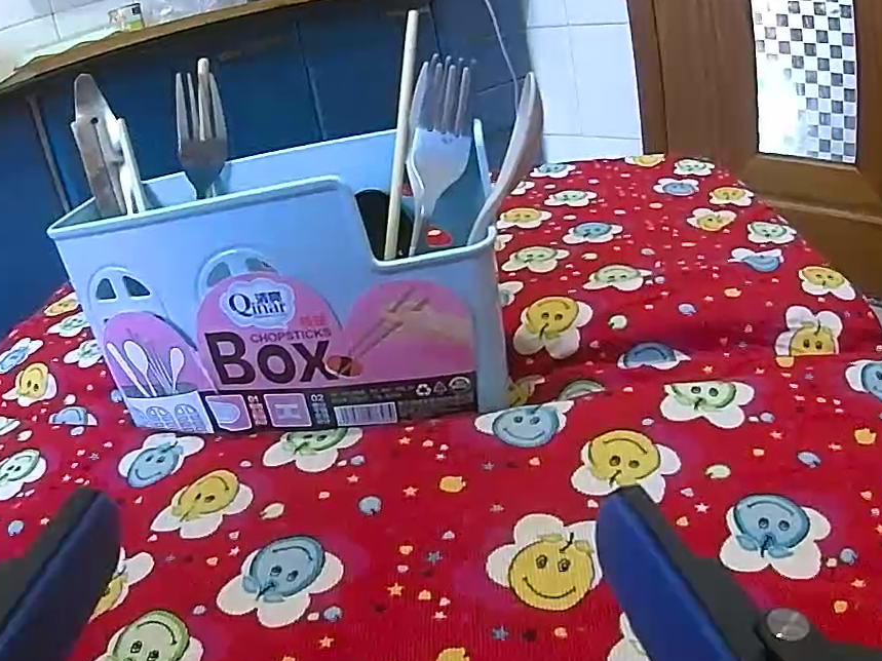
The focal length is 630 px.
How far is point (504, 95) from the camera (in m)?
1.447
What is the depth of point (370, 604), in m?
0.179
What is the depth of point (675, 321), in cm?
28.0
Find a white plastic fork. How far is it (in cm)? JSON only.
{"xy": [442, 141], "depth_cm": 25.6}
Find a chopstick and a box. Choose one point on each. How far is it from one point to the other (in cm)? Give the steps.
Chopstick: pixel (395, 187), depth ≈ 26.6 cm
Box: pixel (247, 307), depth ≈ 24.7 cm
Gap in the image plane ≈ 7.9 cm
Depth gap = 26.6 - 24.7 = 1.9 cm
Straight-line distance = √(gap in the image plane² + depth gap²) = √(7.9² + 1.9²) = 8.1 cm
